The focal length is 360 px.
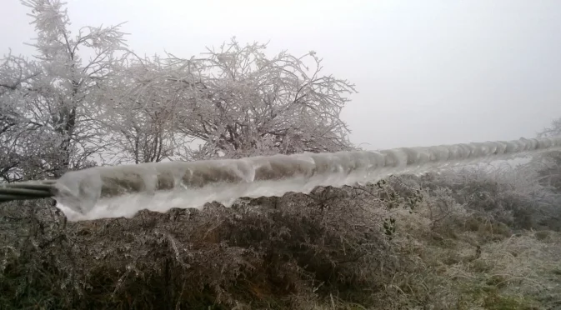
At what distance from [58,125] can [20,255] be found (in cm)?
194

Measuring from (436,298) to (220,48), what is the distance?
345 centimetres

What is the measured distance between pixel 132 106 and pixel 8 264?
1.91 meters

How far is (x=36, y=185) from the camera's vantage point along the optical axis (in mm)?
664

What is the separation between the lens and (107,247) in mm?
2615

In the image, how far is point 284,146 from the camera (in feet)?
12.8

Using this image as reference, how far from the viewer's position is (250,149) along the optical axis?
12.1 feet

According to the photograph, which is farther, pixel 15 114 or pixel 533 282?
pixel 15 114

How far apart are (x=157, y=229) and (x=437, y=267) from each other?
2803 mm

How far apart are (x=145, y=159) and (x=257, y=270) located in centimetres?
207

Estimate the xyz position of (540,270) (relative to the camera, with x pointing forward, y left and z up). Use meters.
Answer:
(3.25, -2.35, -1.04)

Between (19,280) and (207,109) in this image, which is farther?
(207,109)

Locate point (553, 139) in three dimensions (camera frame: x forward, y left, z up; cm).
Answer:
(187, -142, 8)

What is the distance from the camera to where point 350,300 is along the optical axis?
10.1 ft

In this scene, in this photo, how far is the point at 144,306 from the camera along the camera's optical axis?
252 cm

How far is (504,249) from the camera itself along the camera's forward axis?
4.16 m

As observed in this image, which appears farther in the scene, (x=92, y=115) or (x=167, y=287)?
(x=92, y=115)

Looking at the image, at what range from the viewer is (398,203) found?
589 centimetres

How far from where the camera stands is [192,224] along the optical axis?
2.95 m

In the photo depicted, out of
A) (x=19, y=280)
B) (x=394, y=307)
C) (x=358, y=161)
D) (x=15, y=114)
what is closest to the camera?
(x=358, y=161)

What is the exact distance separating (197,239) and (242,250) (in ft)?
1.40

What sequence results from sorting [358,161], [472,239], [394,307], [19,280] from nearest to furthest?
[358,161] < [19,280] < [394,307] < [472,239]

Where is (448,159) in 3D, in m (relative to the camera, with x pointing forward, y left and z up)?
(1.25, -0.58, -0.02)
